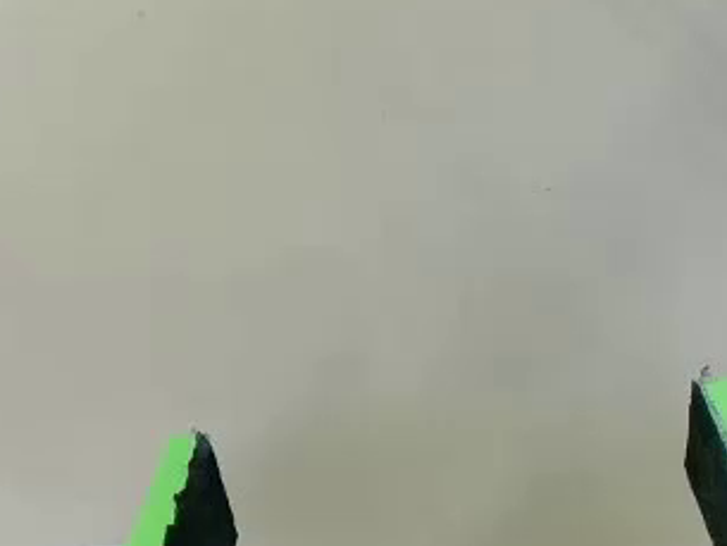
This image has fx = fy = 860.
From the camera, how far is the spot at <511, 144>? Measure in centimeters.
24.7 cm

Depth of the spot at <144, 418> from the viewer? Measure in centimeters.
27.2 cm

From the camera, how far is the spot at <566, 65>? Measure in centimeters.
24.3 cm

